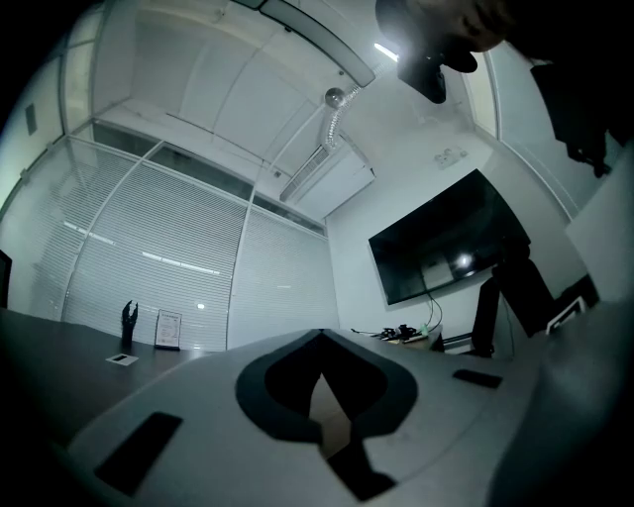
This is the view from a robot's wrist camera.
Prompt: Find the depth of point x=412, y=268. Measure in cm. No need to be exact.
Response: 115 cm, roughly.

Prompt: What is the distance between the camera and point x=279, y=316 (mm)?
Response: 1328 mm, roughly.

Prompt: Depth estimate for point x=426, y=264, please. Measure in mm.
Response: About 1059 mm.

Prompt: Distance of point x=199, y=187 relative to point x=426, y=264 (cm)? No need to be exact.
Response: About 225 cm apart.

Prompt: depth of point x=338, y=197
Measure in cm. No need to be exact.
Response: It's roughly 206 cm from the lens.

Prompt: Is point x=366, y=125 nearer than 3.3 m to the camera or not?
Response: yes

